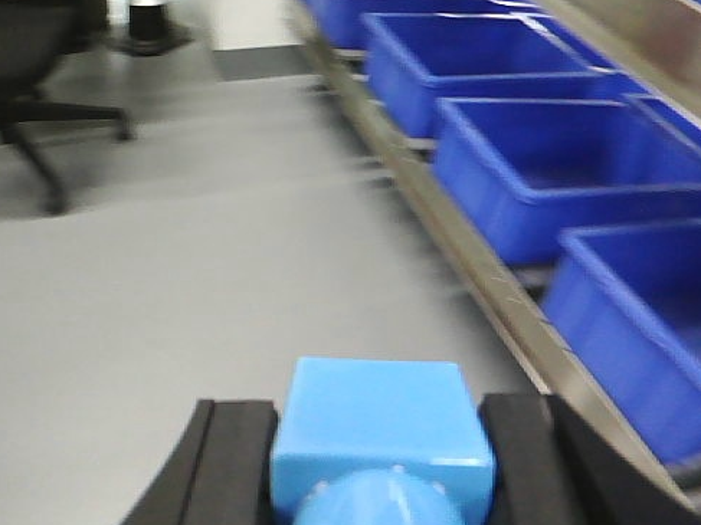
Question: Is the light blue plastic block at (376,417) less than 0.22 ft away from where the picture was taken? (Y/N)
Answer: N

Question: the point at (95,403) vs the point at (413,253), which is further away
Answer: The point at (413,253) is deeper.

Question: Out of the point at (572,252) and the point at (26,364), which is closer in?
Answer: The point at (572,252) is closest.

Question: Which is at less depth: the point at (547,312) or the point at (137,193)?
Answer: The point at (547,312) is closer to the camera.

